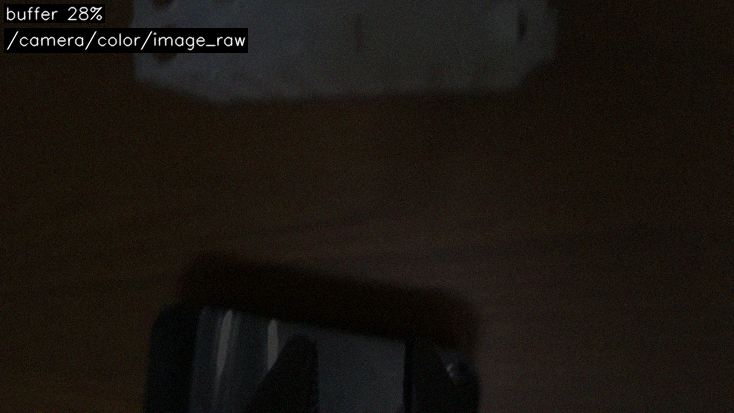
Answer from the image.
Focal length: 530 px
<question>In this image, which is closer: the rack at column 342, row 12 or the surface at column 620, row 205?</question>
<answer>rack at column 342, row 12</answer>
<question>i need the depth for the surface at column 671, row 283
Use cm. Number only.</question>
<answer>29.7</answer>
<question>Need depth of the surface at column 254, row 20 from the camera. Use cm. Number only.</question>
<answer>23.1</answer>
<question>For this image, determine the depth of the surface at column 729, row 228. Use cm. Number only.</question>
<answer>29.2</answer>
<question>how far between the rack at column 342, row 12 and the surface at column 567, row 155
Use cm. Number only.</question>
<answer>15.6</answer>
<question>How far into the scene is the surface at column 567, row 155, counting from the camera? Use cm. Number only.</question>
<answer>30.2</answer>
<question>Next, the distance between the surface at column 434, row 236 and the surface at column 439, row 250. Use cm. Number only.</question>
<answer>0.9</answer>
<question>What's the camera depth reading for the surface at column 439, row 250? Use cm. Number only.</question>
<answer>31.3</answer>
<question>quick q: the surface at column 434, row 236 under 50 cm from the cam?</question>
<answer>yes</answer>
